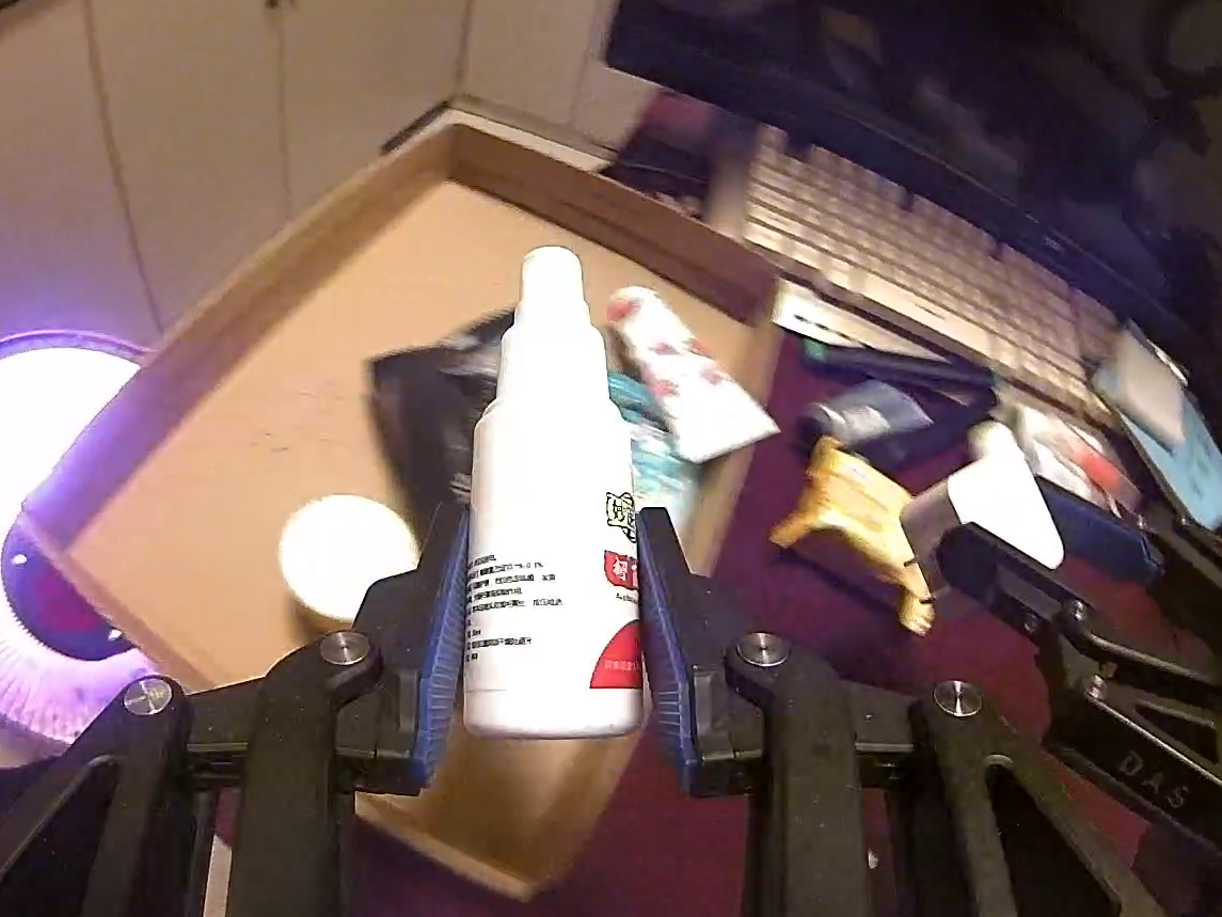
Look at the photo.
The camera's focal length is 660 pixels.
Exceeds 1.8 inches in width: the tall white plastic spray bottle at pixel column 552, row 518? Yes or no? no
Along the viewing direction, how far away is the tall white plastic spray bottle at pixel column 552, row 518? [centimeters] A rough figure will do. 10 centimeters
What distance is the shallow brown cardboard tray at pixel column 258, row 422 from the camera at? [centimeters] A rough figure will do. 24 centimeters
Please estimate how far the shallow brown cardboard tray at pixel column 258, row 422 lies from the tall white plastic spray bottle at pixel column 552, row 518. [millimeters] 179 millimeters
